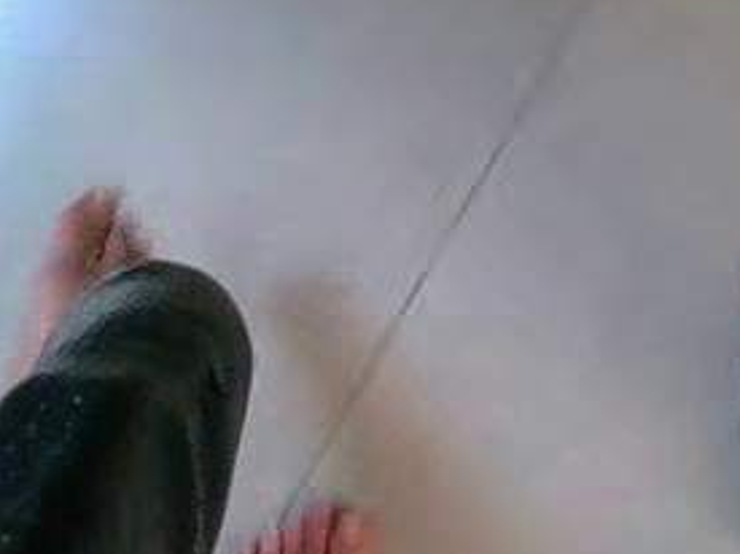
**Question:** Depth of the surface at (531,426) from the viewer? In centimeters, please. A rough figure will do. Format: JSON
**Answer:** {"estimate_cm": 64}

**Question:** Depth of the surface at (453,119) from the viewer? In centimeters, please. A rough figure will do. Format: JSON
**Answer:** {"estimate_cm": 63}

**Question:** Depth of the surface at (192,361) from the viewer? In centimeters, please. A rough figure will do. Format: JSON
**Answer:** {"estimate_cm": 9}

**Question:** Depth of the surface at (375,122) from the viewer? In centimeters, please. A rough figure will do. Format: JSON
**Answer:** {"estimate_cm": 64}

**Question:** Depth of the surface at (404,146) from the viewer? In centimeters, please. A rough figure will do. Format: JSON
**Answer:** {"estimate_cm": 64}

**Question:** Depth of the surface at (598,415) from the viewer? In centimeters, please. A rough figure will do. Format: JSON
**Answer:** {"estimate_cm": 63}

